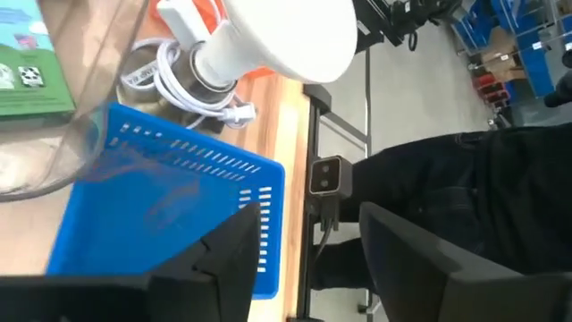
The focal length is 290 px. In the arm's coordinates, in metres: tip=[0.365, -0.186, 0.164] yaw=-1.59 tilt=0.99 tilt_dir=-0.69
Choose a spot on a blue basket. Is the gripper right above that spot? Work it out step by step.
Blue basket: at (134, 233)
Going straight down, the gripper lands at: (150, 245)
Error right in the image ~ -0.013 m
Error up in the image ~ 0.009 m
Image right, in the arm's axes = (cos(yaw), sin(yaw)) = (cos(-1.59), sin(-1.59)) = (-0.019, -1.000)
Image up, in the arm's axes = (-sin(yaw), cos(yaw)) = (1.000, -0.019)
Move = error right * image right + error up * image up = -0.013 * (-0.019, -1.000) + 0.009 * (1.000, -0.019) = (0.009, 0.013) m
Goal = tip + move = (0.365, -0.186) + (0.009, 0.013) = (0.374, -0.173) m
Distance to move = sqrt(0.009**2 + 0.013**2) = 0.016 m
Lined up (within 0.02 m)? 0.016 < 0.02, so yes
